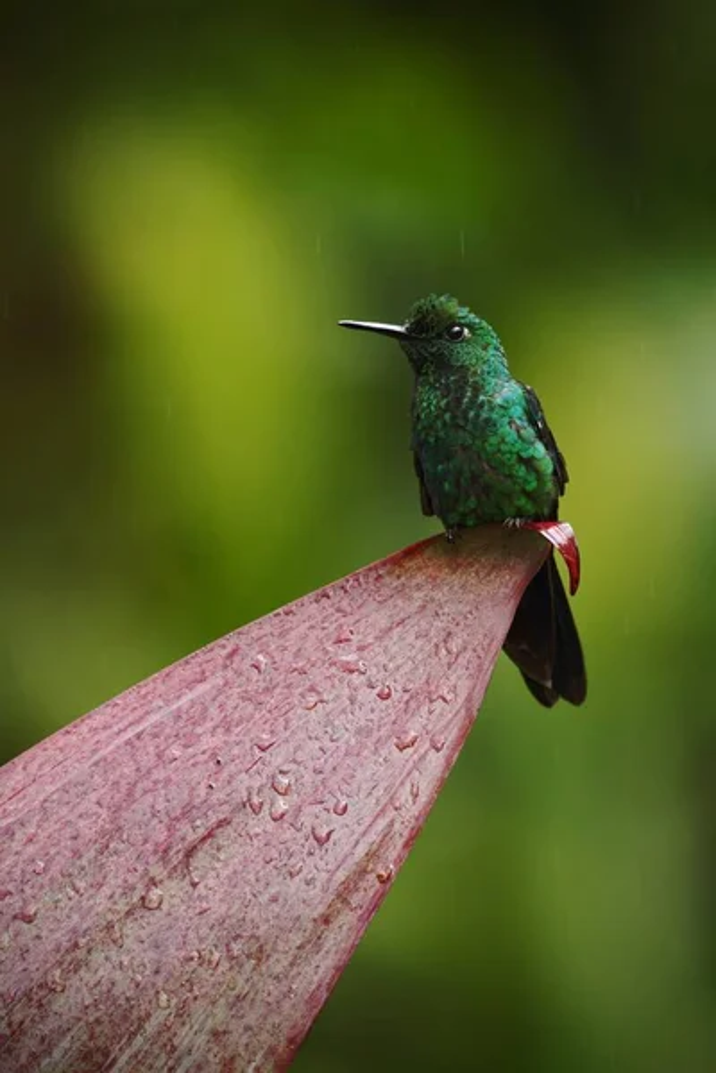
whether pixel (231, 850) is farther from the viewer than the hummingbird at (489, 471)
No
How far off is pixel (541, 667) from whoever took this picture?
42.0 cm
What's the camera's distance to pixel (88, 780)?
30.5 cm
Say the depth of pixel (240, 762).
31.0 cm
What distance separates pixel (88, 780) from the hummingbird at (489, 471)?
20.9 cm
